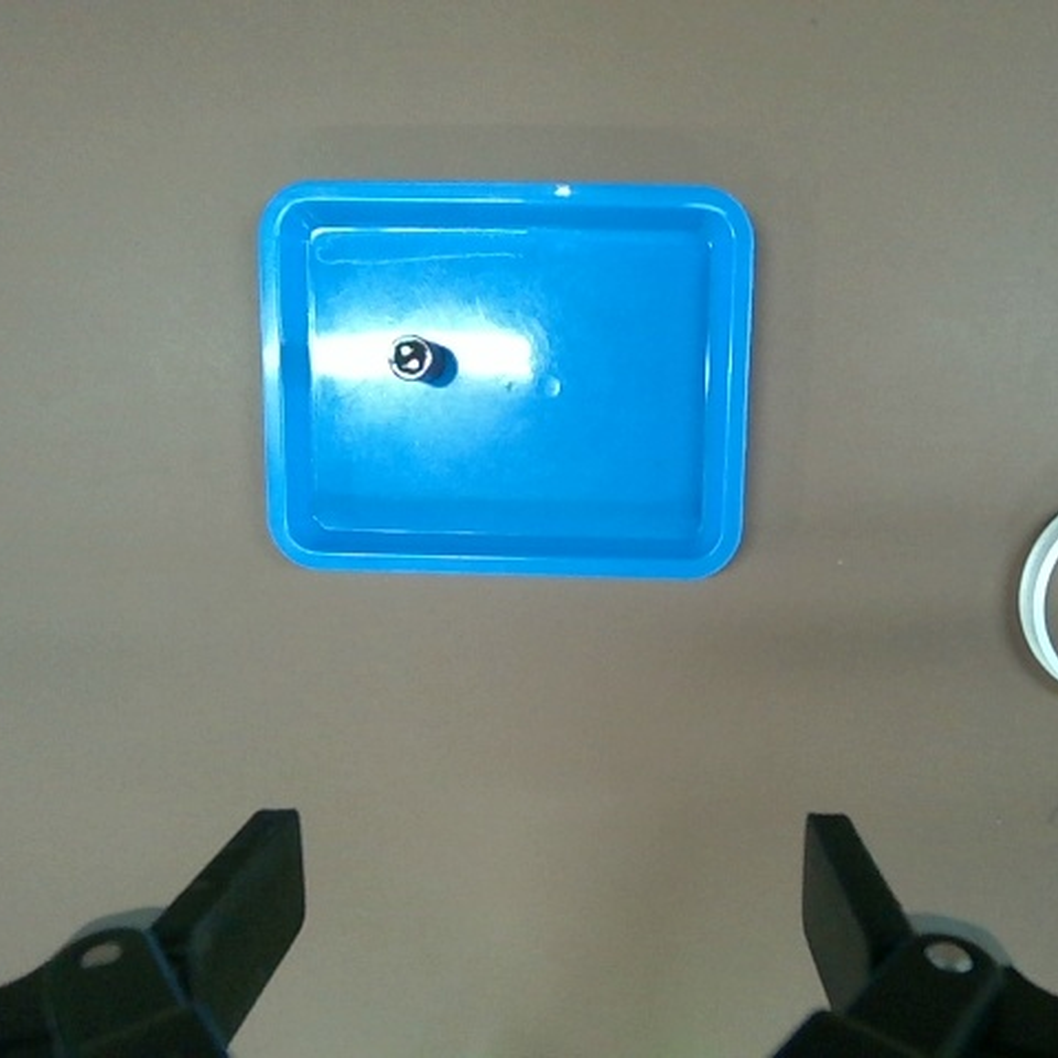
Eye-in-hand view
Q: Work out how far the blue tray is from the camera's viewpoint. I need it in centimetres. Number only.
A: 60.9
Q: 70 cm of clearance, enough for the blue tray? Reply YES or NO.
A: YES
